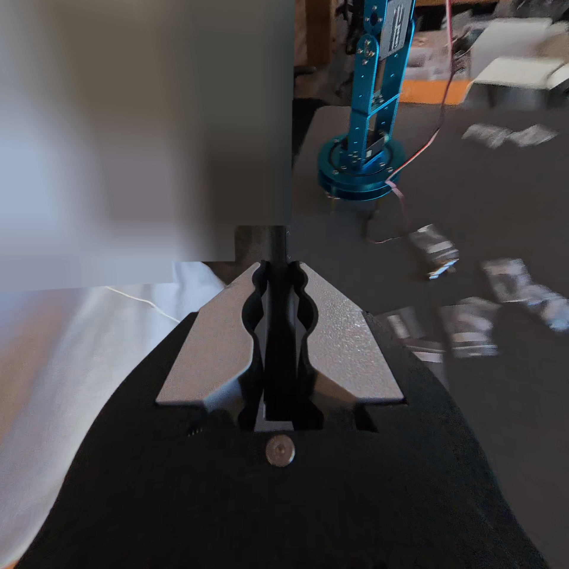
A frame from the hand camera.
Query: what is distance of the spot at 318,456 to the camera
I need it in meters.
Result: Roughly 0.049 m from the viewpoint.
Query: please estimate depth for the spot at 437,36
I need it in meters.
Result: Somewhere near 1.366 m.
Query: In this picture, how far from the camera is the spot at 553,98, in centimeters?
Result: Its depth is about 204.0 cm.
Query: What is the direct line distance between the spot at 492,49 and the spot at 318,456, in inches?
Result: About 70.4 in apart.
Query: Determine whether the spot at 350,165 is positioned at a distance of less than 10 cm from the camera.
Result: Nope
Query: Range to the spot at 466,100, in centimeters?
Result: That's 106.5 cm.
